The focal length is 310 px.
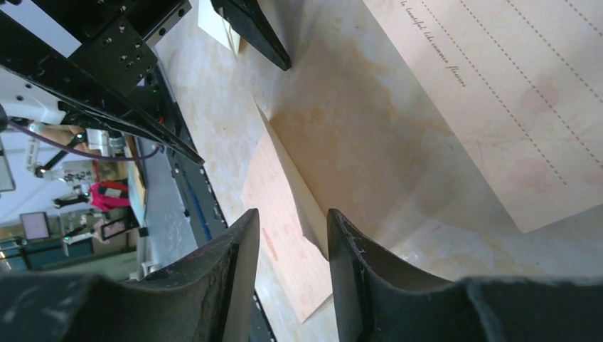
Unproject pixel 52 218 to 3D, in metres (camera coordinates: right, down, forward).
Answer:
(-2.536, 0.459, 3.087)

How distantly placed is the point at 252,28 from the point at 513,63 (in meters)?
0.164

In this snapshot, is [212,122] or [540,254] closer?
[540,254]

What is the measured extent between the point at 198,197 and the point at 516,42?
0.422 metres

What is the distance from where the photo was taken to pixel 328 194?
0.208m

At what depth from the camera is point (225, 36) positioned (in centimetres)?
30.6

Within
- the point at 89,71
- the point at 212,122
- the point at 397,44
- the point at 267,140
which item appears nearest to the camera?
the point at 397,44

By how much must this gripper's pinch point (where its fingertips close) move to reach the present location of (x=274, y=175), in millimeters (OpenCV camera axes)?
(-20, -18, 115)

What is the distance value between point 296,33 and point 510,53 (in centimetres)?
15.7

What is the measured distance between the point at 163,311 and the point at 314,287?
204 millimetres

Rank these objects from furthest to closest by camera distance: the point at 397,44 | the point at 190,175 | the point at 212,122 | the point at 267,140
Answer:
the point at 190,175
the point at 212,122
the point at 267,140
the point at 397,44

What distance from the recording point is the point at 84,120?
0.442m

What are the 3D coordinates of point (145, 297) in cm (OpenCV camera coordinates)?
(-2.1, 1.7, 4.1)

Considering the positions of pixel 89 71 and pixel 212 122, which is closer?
pixel 89 71

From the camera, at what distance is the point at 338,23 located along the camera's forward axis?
0.589 ft

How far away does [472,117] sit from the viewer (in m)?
0.091

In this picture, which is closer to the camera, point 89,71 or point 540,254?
point 540,254

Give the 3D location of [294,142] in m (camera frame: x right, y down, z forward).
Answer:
(-0.006, -0.023, 0.233)

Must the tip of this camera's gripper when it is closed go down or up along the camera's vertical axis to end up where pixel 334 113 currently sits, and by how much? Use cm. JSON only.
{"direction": "up", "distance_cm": 5.7}

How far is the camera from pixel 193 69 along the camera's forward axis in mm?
401

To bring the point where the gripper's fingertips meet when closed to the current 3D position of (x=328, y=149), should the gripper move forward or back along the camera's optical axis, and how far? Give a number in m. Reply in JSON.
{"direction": "forward", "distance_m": 0.052}

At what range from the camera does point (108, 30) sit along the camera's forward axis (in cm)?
17.9

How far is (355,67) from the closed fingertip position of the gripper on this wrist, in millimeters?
90

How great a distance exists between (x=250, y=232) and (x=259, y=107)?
175 mm

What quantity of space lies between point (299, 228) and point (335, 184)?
6.0 centimetres

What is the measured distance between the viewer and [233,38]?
0.291 meters

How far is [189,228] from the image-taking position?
1.630 feet
